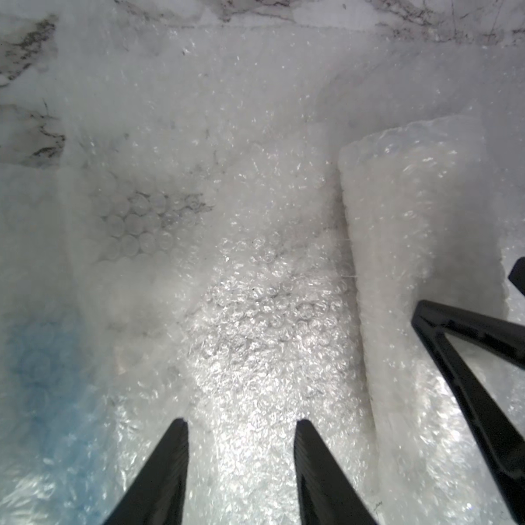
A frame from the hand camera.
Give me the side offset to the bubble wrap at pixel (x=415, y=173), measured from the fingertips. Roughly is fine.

Right: 88 millimeters

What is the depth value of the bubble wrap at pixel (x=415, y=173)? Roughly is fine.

Approx. 145 millimeters

